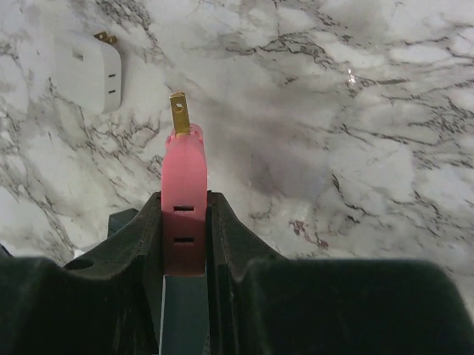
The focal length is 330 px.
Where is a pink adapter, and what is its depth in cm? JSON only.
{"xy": [184, 165], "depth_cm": 11.7}
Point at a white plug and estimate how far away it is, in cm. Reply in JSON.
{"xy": [88, 64], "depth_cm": 25.0}
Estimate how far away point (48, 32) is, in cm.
31.8
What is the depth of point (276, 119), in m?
0.200
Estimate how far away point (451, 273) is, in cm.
15.8
